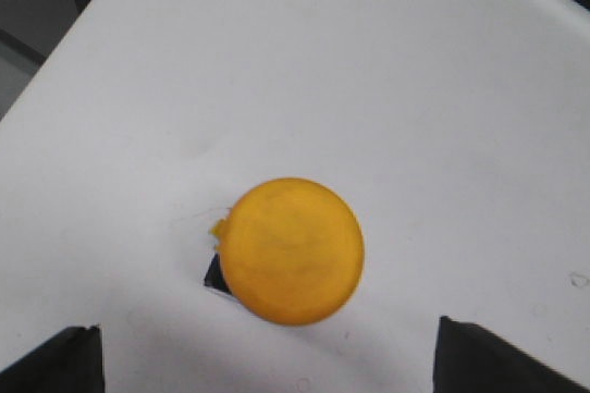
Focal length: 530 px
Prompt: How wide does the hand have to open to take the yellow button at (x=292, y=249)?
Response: 0.039 m.

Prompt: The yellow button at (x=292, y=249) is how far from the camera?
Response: 0.139 m.

